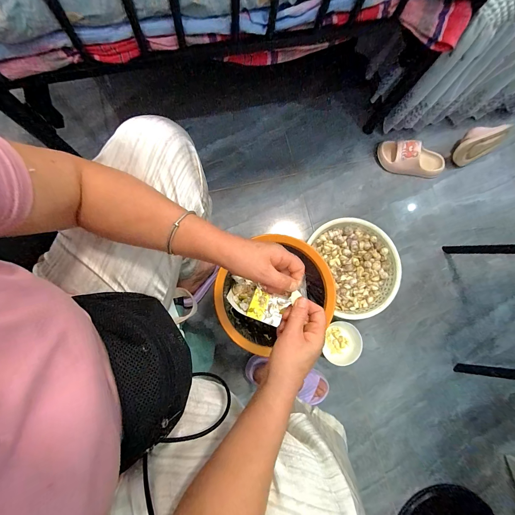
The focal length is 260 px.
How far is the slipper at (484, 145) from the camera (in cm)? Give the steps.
Edges: (451, 159), (511, 125)
Real size across the line of sight ~ 24.4 cm
Apparent size = sqrt((511 - 451)**2 + (159 - 125)**2) = 69 px
Distance from the camera = focal length * real size / apparent size = 260 * 24.4 / 69 = 91.9 cm
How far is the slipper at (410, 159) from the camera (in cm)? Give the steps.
Edges: (376, 153), (445, 162)
Real size across the line of sight ~ 24.1 cm
Apparent size = sqrt((445 - 376)**2 + (162 - 153)**2) = 70 px
Distance from the camera = focal length * real size / apparent size = 260 * 24.1 / 70 = 89.5 cm
